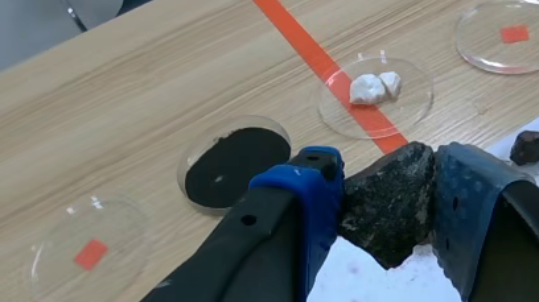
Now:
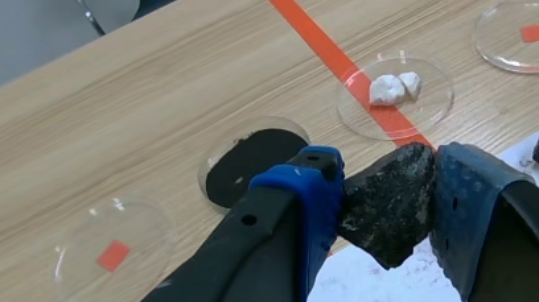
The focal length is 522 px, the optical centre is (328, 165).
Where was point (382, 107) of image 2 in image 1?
[362, 106]
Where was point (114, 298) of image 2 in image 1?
[90, 297]
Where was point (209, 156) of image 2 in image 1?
[188, 154]
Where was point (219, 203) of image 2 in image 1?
[199, 202]
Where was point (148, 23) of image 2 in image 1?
[131, 19]
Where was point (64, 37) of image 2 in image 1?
[46, 34]
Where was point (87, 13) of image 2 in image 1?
[69, 10]
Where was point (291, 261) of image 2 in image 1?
on the gripper
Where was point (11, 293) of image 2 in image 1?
out of view
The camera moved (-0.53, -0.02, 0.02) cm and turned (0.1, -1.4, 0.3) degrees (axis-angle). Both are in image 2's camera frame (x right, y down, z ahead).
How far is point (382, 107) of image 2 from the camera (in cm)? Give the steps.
In image 1: (362, 106)
Lens distortion: small
With the camera's turn undone = (362, 106) rotated by (-0.1, 1.4, -0.3) degrees = (375, 107)
Parallax in x = 375 - 382 = -7 px, too small to triangulate
Estimated depth ~ 40.9 cm
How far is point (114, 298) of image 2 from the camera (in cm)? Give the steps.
In image 1: (90, 297)
Lens distortion: small
With the camera's turn undone = (90, 297) rotated by (-0.1, 1.4, -0.3) degrees = (106, 298)
Parallax in x = 106 - 114 = -8 px, too small to triangulate
Estimated depth ~ 35.2 cm
